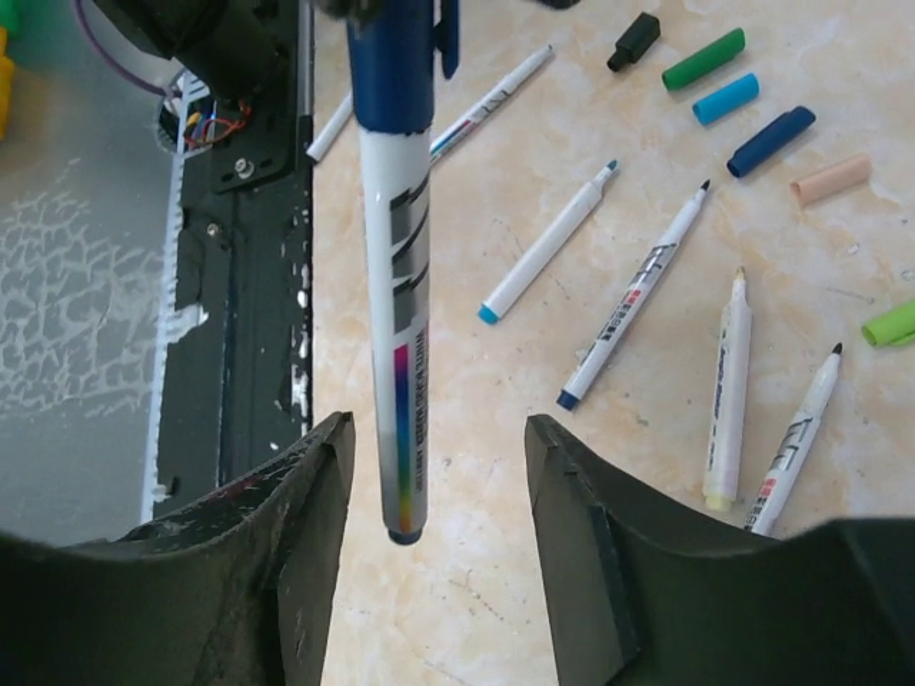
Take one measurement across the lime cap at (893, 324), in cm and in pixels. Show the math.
Actual size ≈ 1.5 cm
Edges: (887, 312), (903, 344)
Size in the image = √((903 − 887)² + (344 − 312)²) = 36 px
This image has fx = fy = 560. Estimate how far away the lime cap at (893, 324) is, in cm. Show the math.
Depth = focal length × actual size / size in the image = 560 × 1.5 / 36 = 23.3 cm
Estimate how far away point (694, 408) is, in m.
0.26
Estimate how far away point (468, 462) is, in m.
0.29
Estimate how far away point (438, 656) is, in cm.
27.3
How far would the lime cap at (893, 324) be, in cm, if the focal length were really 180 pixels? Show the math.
Depth = focal length × actual size / size in the image = 180 × 1.5 / 36 = 7.5 cm
